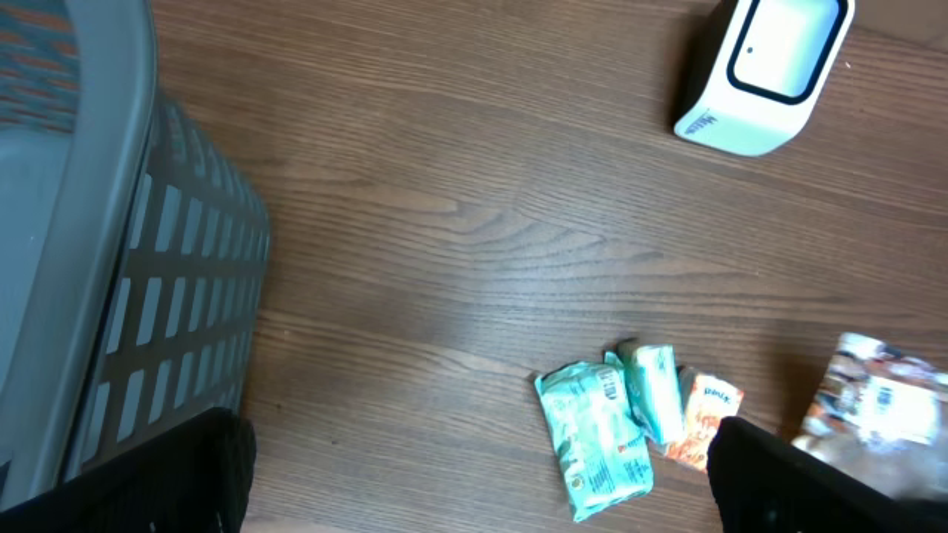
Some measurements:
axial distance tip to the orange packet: 9.3 inches
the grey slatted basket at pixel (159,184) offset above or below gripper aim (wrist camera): up by 0.9 inches
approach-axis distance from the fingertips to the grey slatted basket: 3.8 inches
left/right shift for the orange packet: right by 7.7 inches
